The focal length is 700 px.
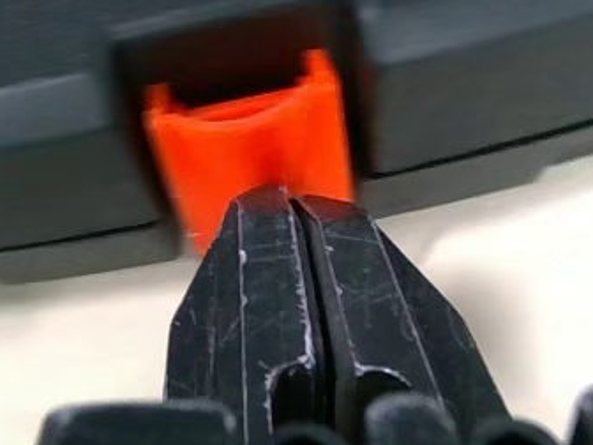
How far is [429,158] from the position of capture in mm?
110

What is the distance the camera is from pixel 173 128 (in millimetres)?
92

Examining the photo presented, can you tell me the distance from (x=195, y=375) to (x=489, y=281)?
0.258ft

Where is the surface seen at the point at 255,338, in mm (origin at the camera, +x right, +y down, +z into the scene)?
(-4, 11, 68)

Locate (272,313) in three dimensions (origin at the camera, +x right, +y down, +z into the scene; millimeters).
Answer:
(-3, 9, 72)

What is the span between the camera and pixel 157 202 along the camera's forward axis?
4.12 inches

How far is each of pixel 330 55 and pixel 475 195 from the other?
0.157ft

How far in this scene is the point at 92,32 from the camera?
8.9 cm

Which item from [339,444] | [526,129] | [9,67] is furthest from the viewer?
[526,129]

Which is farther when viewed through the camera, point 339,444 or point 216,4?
point 216,4

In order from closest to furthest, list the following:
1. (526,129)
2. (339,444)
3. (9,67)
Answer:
(339,444) → (9,67) → (526,129)

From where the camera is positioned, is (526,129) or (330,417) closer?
(330,417)

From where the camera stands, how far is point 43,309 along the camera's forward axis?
0.132 metres

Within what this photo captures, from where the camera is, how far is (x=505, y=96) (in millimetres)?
100

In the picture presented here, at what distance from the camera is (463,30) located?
0.089 m

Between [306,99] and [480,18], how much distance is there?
0.024 m

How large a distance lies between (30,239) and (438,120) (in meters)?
0.066

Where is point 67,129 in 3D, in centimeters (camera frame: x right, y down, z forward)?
(-2.9, -1.2, 8.7)

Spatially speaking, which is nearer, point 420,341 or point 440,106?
point 420,341

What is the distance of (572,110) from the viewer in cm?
10.9

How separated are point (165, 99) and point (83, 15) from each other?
0.051 feet

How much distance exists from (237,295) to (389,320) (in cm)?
1.7

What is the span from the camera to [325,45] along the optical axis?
0.095 m
